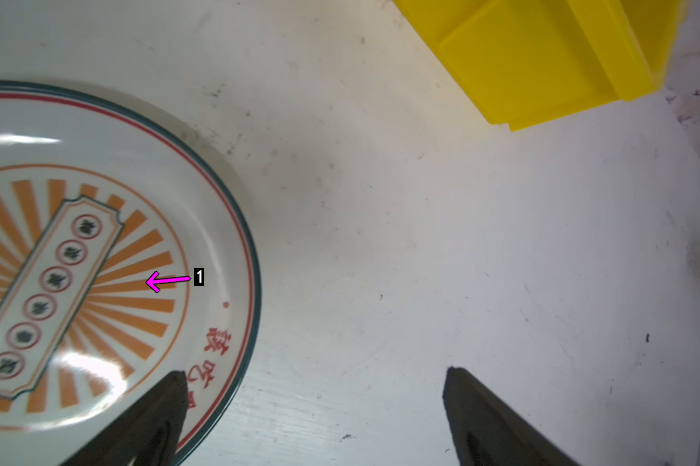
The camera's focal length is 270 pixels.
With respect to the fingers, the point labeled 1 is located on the left.
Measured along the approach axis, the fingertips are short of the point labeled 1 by 2 in.
